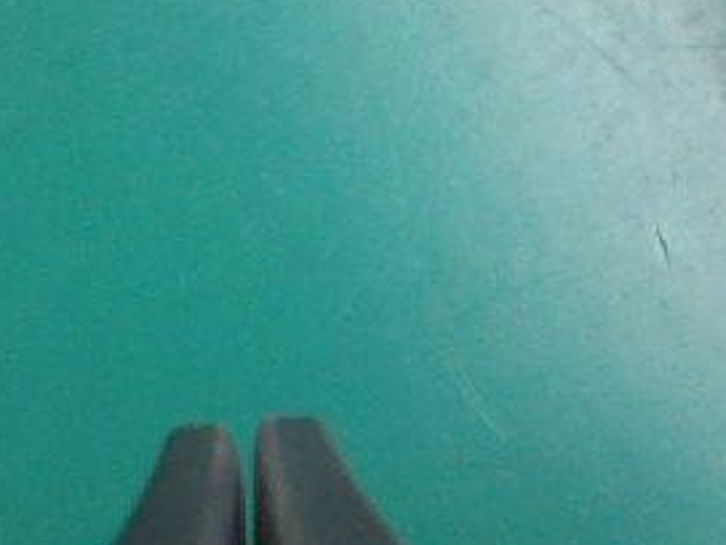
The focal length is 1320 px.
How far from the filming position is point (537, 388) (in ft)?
1.010

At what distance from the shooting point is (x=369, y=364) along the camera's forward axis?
31.8 cm

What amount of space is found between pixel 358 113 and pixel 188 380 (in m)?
0.079

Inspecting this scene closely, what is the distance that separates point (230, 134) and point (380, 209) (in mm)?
44

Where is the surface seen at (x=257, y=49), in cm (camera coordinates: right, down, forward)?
(-2.7, -5.7, 33.2)

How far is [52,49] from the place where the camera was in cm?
34.7

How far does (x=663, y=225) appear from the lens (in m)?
0.304

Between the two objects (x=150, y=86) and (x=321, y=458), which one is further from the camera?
(x=150, y=86)

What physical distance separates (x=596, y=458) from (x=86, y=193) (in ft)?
0.466

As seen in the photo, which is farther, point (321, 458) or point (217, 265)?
point (217, 265)

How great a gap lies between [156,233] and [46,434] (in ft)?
0.192

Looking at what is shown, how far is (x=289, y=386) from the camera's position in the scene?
1.056 feet

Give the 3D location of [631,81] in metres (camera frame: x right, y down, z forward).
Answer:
(0.061, -0.044, 0.309)

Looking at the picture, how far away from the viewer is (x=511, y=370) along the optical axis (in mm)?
309

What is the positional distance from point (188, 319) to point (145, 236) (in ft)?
0.080

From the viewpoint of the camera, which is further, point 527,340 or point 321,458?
point 527,340

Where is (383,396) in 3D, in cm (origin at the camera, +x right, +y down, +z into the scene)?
(0.4, 2.9, 31.6)

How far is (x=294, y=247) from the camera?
32.5 cm

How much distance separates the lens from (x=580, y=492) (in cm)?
30.4

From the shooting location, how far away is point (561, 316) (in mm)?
308

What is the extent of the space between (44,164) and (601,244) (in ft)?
0.475
